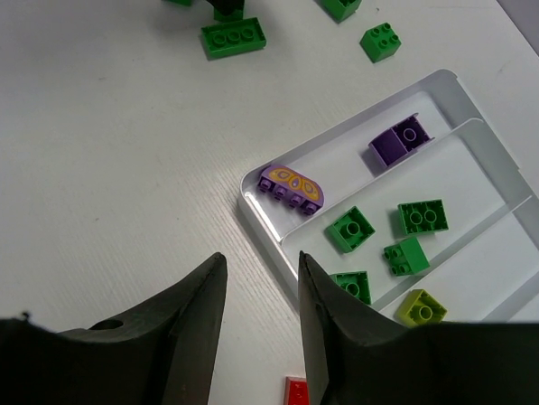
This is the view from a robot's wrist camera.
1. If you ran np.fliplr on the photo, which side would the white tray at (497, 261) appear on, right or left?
left
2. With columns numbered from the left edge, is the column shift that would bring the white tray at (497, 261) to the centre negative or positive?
negative
